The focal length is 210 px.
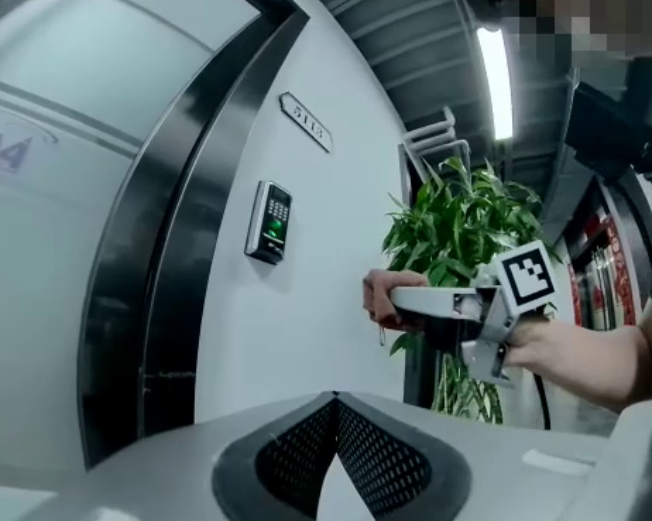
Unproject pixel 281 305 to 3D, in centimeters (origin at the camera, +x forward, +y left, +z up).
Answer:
(48.6, 10.5, -10.4)

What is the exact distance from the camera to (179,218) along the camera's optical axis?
313mm

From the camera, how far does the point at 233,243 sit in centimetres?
42.3

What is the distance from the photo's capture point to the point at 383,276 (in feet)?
0.86

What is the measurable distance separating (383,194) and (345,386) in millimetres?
977

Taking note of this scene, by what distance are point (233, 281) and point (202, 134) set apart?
324mm

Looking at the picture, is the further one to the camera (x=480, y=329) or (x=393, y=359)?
(x=393, y=359)

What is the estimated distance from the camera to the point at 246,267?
435 millimetres

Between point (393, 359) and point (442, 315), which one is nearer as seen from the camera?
point (442, 315)

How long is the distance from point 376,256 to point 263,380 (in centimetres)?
69.6

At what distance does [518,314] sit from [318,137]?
78.1 cm

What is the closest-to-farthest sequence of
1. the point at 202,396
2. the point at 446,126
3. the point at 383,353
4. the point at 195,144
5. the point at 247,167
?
the point at 202,396, the point at 195,144, the point at 247,167, the point at 383,353, the point at 446,126

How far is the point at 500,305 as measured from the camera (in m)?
0.18

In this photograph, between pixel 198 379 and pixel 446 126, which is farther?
pixel 446 126

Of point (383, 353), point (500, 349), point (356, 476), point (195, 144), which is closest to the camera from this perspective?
point (356, 476)

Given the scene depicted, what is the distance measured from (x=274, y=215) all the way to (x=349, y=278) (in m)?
0.36

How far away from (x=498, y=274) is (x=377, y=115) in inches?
65.06

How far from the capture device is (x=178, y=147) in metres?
0.38

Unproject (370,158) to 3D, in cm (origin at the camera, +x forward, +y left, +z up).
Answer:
(109.3, -23.1, 54.9)

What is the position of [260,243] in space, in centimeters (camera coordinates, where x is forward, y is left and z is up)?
(43.3, 13.5, 3.6)

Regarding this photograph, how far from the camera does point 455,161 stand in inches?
26.79

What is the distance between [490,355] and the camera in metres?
0.18

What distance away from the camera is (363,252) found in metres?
0.84
